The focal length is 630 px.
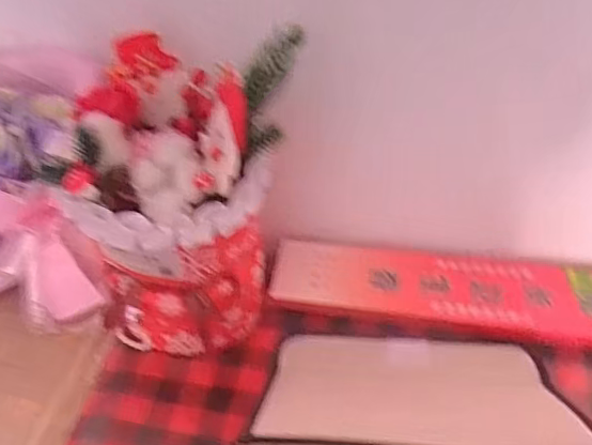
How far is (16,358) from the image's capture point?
2.038 ft

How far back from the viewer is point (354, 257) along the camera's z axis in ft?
2.13

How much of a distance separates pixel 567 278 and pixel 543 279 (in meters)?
0.02

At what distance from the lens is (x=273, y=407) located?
1.552ft

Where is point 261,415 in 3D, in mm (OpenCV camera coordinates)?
(-25, 140, 456)

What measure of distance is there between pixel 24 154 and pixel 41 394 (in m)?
0.23

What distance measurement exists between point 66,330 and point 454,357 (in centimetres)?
38.1

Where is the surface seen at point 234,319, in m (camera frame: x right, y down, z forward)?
(-0.058, 0.092, 0.595)

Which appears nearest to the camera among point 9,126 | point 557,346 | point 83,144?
point 83,144

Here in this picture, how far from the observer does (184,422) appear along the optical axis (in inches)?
21.82

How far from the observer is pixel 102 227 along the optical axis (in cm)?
47.7

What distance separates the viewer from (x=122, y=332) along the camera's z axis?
61.7 cm

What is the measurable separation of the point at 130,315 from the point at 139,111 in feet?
0.58

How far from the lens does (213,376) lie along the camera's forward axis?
58.9 cm

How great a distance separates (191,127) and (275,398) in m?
0.23

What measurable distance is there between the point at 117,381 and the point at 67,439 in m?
0.06

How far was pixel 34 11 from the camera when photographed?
627 millimetres

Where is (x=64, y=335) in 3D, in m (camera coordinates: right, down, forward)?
(-0.227, 0.111, 0.618)

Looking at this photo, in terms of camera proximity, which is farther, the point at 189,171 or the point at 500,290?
the point at 500,290

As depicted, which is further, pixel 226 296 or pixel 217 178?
pixel 226 296

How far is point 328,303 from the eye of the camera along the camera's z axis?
630 millimetres

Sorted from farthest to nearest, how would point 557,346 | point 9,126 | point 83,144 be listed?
1. point 557,346
2. point 9,126
3. point 83,144

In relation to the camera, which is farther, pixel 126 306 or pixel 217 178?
pixel 126 306
